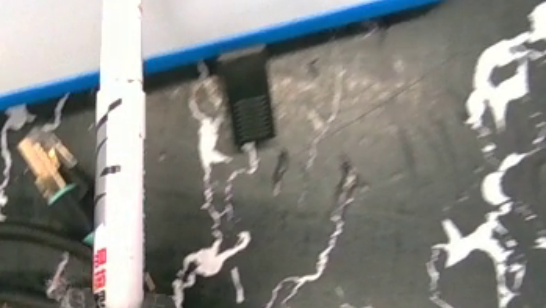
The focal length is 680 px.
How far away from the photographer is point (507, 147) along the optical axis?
0.745 ft

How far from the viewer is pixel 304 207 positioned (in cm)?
22.3

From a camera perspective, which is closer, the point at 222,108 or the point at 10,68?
the point at 10,68

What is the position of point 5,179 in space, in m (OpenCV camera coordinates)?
(-0.090, 0.008, 0.219)

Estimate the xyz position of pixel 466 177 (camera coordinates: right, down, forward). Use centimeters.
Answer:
(6.0, 0.8, 22.6)

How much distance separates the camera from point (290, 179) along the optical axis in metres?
0.224

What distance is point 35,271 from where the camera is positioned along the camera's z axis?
217 mm

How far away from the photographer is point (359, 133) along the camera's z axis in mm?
225

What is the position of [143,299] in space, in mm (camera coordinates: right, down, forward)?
(-26, 28, 129)

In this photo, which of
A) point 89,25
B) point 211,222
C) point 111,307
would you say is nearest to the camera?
point 111,307

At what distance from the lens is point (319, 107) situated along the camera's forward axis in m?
0.225

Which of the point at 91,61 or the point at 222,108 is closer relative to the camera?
the point at 91,61

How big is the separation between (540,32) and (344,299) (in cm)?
10.2

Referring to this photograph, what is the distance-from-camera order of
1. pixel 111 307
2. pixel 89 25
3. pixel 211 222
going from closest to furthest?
pixel 111 307 → pixel 89 25 → pixel 211 222

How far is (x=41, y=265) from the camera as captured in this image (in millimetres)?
218

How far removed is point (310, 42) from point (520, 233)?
0.293 feet

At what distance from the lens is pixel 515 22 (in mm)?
228

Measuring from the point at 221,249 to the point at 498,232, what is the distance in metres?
0.087

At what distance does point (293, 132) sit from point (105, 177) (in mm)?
100

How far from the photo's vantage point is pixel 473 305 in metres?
0.225

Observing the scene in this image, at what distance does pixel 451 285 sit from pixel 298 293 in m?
0.048

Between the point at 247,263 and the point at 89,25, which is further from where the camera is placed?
the point at 247,263
